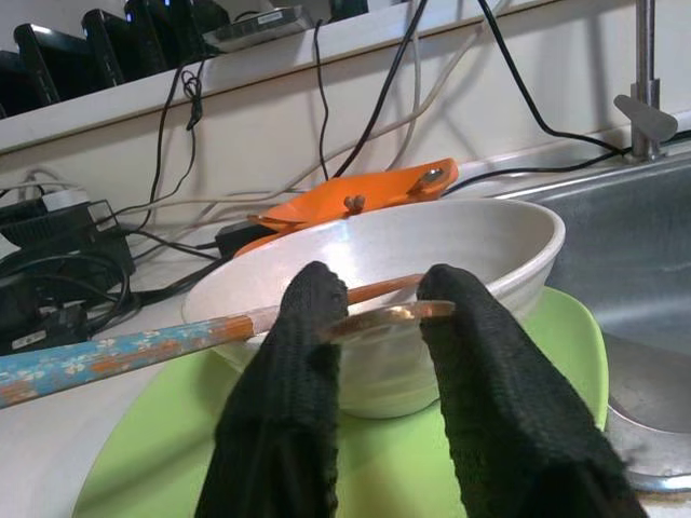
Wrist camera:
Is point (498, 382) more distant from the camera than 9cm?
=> No
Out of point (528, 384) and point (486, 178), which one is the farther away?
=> point (486, 178)
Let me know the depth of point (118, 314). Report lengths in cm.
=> 42.1
